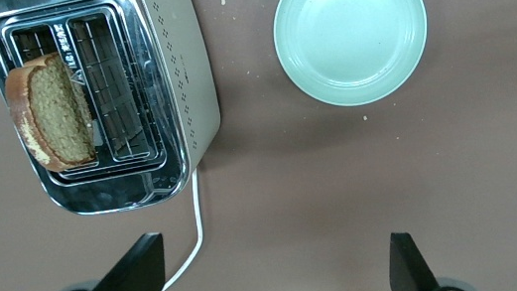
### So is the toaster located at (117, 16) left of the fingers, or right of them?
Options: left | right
left

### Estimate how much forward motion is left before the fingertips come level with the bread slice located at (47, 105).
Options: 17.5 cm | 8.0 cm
17.5 cm

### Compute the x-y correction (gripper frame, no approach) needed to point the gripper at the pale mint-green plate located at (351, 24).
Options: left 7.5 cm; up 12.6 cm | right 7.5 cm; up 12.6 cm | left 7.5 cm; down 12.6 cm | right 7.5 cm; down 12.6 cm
right 7.5 cm; up 12.6 cm

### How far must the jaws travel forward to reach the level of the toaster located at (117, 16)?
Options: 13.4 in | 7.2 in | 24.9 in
7.2 in

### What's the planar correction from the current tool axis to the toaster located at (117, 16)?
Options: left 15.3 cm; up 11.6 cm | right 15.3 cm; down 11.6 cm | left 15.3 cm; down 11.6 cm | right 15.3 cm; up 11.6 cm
left 15.3 cm; up 11.6 cm

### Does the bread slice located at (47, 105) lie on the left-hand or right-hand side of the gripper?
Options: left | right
left

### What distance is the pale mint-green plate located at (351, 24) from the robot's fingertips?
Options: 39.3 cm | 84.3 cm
39.3 cm

